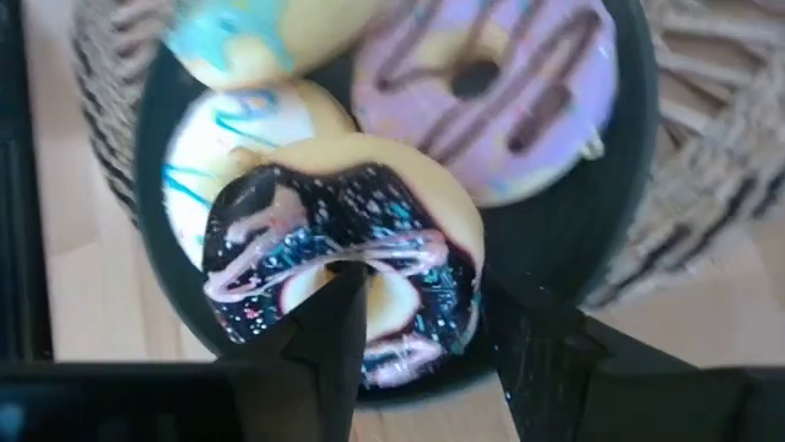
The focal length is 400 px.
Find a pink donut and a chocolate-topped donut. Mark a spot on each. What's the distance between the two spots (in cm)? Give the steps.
Pink donut: pixel (510, 133), depth: about 11.5 cm
Chocolate-topped donut: pixel (339, 203), depth: about 9.9 cm
Difference across the image: about 5.2 cm
Depth difference = 11.5 - 9.9 = 1.6 cm
Total distance = sqrt(difference across the image^2 + depth difference^2) = sqrt(5.2^2 + 1.6^2) = 5.4 cm
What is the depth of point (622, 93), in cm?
11.2
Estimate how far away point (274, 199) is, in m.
0.102
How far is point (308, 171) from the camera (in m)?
0.102
